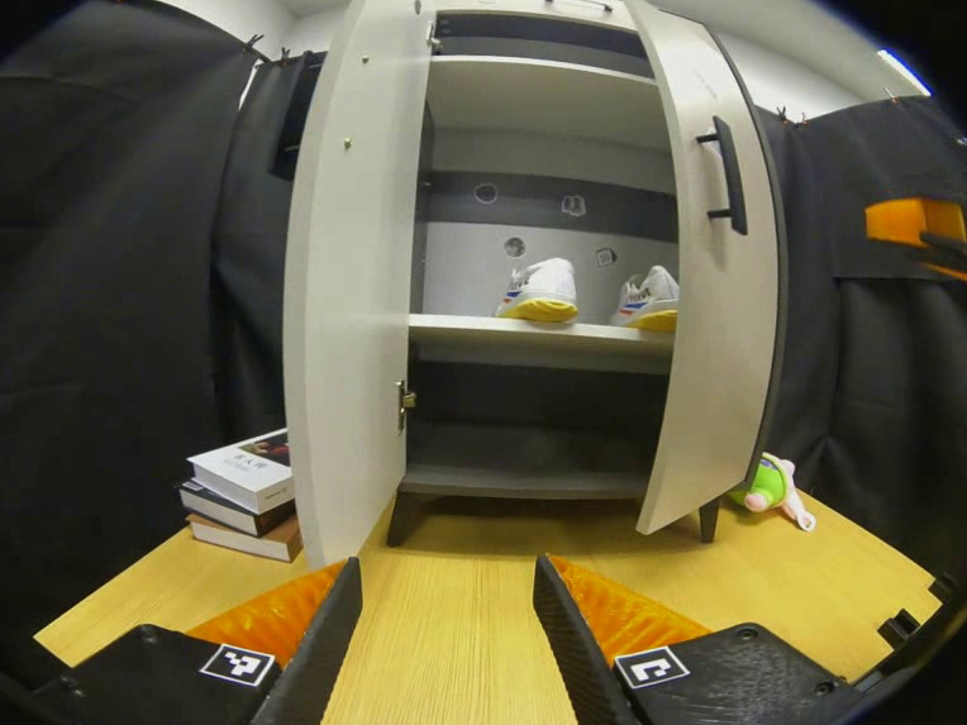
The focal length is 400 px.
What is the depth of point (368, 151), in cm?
25.2
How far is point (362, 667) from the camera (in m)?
0.297
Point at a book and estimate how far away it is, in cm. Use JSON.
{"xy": [243, 468], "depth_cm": 49.9}
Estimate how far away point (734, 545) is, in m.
0.490
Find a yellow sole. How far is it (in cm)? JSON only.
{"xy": [542, 310], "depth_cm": 41.6}
